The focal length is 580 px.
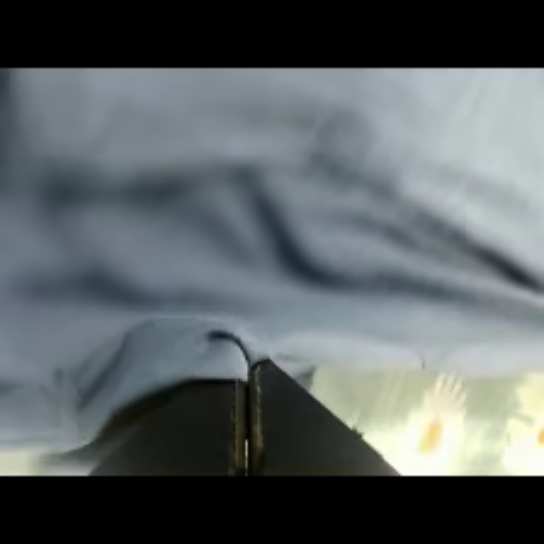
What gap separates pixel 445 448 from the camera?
51.7cm
